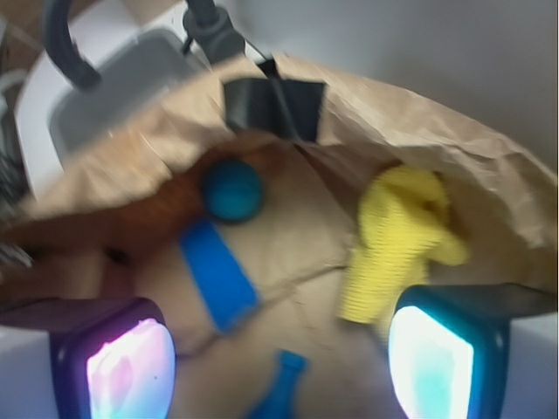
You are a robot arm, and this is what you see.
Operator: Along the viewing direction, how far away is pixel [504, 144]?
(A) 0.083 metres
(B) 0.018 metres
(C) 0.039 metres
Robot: A
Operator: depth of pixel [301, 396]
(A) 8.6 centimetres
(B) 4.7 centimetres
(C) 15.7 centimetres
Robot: C
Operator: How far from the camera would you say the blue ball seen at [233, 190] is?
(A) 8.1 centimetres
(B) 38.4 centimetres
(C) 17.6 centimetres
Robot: C
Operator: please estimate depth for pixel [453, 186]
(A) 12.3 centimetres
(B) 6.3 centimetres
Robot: A
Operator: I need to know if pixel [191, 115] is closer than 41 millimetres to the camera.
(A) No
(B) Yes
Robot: A
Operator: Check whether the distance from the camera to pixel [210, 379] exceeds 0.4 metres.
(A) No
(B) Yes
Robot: A
